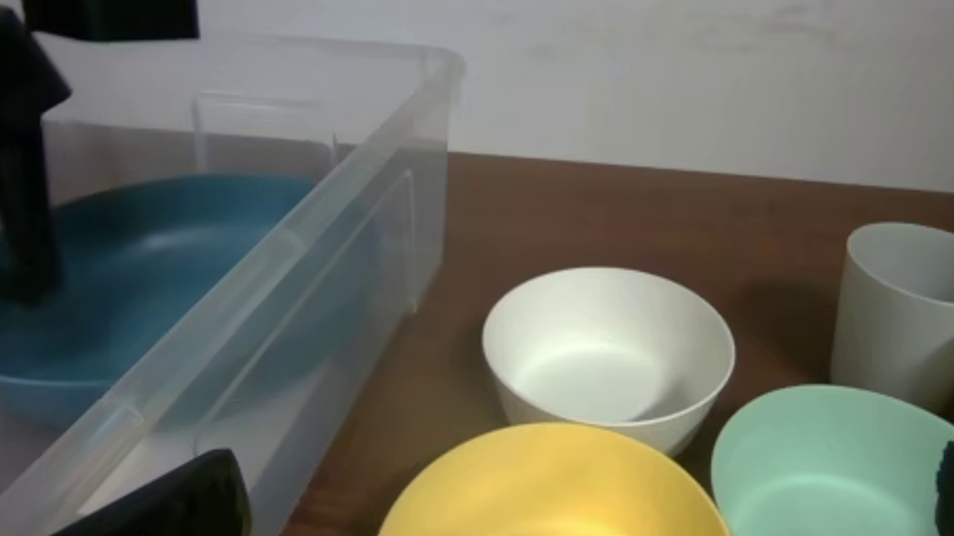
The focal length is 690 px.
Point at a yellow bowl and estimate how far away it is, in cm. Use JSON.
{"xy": [551, 524], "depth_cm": 27.9}
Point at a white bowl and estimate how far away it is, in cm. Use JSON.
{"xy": [608, 345], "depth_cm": 38.0}
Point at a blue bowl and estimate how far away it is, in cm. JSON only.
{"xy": [157, 237], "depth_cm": 42.8}
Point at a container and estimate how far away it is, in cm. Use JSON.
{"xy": [321, 110], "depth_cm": 46.4}
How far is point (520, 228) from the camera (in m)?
0.510
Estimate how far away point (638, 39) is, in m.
0.567
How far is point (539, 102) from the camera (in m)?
0.602
